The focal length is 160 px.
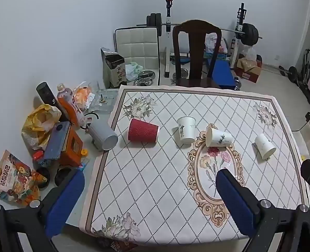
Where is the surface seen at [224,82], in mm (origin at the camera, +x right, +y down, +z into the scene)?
(769, -477, 1601)

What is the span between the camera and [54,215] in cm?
6.4

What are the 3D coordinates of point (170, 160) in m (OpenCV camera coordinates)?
(0.057, 0.123, 0.557)

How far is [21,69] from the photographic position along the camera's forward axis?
0.404 metres

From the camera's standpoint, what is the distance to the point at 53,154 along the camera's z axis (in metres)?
0.441

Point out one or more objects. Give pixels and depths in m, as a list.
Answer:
- red ribbed cup [143, 130]: 0.559 m
- orange box [70, 147]: 0.500 m
- grey cup [104, 135]: 0.542 m

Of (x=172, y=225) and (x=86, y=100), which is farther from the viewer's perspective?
(x=86, y=100)

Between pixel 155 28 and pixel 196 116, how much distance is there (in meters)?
0.969

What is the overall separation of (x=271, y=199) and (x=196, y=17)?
2289 millimetres

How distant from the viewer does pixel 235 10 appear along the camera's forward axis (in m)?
1.626

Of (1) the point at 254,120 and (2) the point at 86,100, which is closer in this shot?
(1) the point at 254,120

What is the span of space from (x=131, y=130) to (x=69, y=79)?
48.9 centimetres

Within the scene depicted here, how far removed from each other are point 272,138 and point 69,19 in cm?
116.2

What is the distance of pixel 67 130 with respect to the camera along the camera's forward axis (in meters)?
0.501

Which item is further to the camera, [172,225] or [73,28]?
[73,28]

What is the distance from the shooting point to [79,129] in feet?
2.176

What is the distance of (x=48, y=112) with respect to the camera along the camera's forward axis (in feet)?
1.645

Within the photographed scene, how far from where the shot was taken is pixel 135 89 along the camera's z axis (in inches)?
31.67
